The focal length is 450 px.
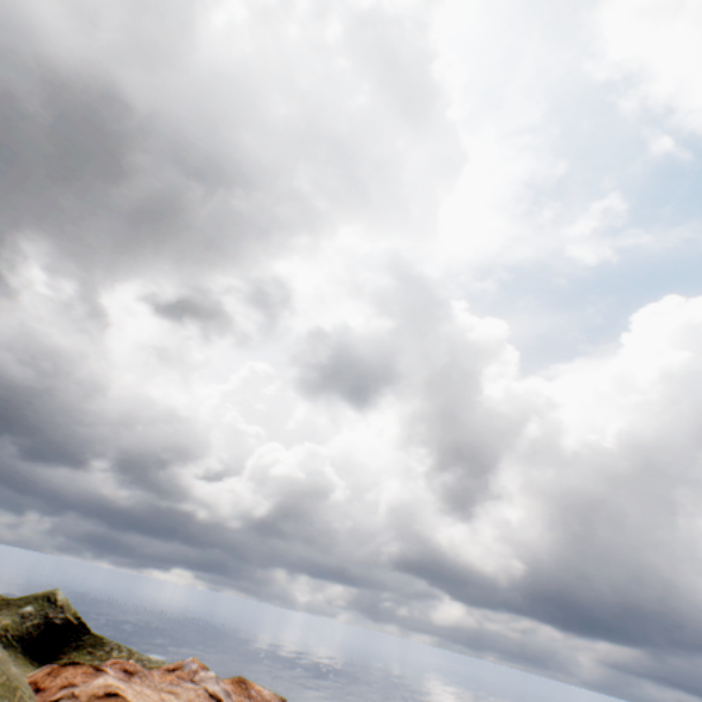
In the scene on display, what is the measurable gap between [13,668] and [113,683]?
532 centimetres

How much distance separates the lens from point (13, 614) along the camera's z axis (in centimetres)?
3812

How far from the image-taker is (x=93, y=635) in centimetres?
3989

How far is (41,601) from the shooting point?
39911mm

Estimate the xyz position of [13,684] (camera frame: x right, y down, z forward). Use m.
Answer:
(-16.64, 16.15, 22.91)

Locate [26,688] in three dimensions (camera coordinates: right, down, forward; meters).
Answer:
(-16.89, 17.25, 24.18)

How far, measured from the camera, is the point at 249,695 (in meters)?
37.8

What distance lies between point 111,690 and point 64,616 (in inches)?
791

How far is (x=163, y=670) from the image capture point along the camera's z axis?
35.3 metres

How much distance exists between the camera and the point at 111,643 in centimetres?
3953

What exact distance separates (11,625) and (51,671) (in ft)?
44.1

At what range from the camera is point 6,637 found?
34.8m

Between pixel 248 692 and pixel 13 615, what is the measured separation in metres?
20.2

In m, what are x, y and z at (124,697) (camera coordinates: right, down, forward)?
(-12.03, 18.04, 24.76)

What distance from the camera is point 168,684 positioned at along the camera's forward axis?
31060 mm

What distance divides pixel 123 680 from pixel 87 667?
2.19 metres

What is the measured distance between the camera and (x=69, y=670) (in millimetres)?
26886
